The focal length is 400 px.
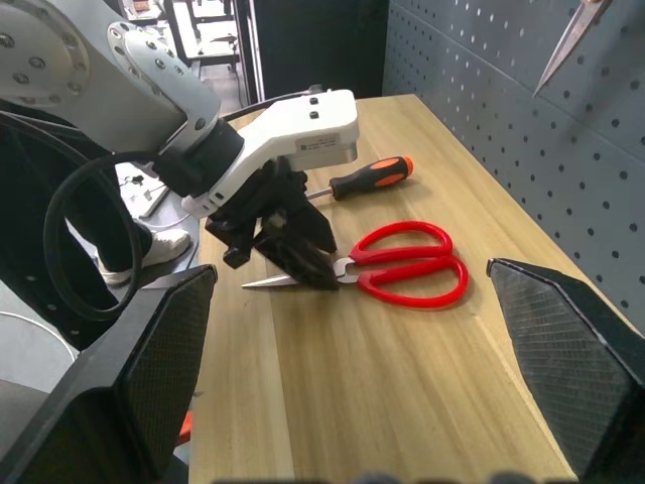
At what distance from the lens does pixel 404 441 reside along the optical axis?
0.683 ft

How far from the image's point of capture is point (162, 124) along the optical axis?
0.657 feet

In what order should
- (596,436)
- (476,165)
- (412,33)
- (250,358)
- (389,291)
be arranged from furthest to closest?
1. (412,33)
2. (476,165)
3. (389,291)
4. (250,358)
5. (596,436)

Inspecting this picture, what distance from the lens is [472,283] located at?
28.5 centimetres

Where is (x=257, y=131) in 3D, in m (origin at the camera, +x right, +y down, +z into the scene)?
(-0.034, -0.062, 0.222)

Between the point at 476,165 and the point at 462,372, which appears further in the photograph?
the point at 476,165

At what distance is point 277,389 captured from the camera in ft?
0.761

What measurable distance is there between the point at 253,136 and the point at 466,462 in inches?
8.04

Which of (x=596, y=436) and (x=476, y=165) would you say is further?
(x=476, y=165)

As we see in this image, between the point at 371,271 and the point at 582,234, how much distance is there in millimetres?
155

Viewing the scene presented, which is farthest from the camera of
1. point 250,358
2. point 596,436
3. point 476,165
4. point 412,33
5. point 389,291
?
point 412,33

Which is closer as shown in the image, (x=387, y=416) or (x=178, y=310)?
(x=178, y=310)

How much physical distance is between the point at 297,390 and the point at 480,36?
356 millimetres

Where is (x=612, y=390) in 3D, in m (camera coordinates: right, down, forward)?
(0.046, 0.023, 0.061)

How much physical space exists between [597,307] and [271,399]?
0.191 metres

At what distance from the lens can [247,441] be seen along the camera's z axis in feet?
0.696

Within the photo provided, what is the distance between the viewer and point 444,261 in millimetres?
293

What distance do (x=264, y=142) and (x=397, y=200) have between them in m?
0.180

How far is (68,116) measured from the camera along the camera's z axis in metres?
0.184

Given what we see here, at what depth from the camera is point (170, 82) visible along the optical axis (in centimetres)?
19.6

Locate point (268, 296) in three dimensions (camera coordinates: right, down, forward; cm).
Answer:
(-3.5, 3.9, 28.3)

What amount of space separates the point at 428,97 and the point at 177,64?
372 millimetres

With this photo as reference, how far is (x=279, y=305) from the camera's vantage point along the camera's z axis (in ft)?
0.911
